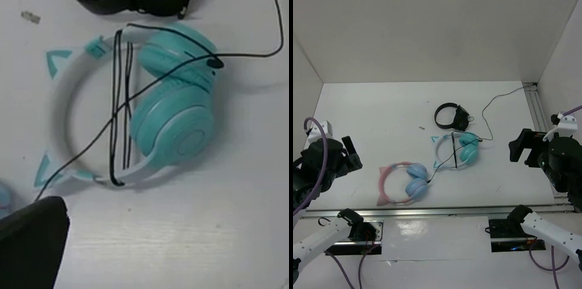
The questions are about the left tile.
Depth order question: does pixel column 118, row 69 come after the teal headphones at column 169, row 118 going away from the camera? Yes
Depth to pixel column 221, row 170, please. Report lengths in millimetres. Approximately 507 millimetres
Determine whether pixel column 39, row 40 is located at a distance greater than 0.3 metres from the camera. Yes
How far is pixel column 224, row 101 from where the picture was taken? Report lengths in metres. Approximately 0.528 metres
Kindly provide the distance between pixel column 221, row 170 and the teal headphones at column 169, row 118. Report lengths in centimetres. Approximately 8.9 centimetres
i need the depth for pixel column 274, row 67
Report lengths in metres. Approximately 0.519 metres
